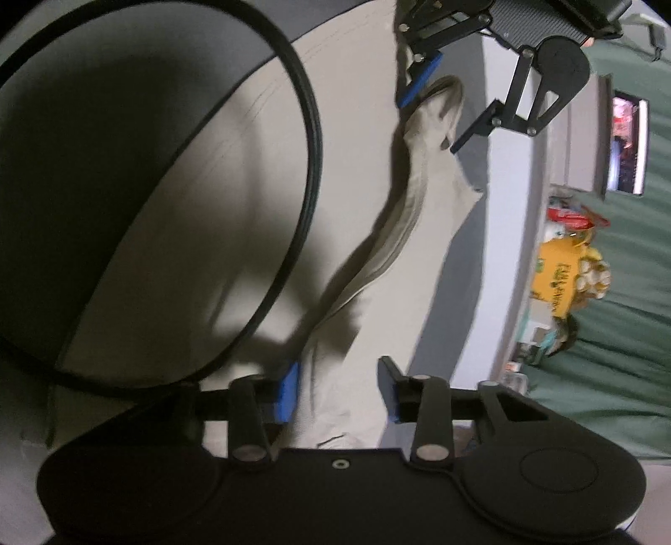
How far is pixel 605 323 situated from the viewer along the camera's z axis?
1296 mm

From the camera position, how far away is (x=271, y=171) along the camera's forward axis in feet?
0.421

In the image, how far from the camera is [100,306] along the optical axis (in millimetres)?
82

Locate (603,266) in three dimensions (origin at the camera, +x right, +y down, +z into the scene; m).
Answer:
(1.108, -0.118, 0.995)

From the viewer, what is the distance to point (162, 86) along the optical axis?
0.077 meters

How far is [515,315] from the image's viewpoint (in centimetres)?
84.5

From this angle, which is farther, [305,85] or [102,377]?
[305,85]

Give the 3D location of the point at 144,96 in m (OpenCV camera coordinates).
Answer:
(-0.065, -0.065, 0.073)

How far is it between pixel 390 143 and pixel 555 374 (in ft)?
5.578

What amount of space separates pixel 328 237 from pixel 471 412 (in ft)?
0.393

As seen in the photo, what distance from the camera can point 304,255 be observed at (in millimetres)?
163

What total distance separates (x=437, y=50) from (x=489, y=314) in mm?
887

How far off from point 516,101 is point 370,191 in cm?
11.5

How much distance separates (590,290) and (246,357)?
56.64 inches

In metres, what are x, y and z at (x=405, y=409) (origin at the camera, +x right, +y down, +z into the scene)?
(0.021, 0.038, 0.099)

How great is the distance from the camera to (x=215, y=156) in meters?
0.104

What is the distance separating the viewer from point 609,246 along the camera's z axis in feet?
3.533

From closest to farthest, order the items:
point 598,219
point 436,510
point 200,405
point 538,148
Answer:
point 436,510
point 200,405
point 538,148
point 598,219

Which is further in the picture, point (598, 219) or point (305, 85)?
point (598, 219)

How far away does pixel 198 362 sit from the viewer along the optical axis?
0.125m

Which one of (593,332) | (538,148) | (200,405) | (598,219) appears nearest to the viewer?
(200,405)

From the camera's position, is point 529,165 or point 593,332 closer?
point 529,165

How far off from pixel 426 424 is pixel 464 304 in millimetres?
668
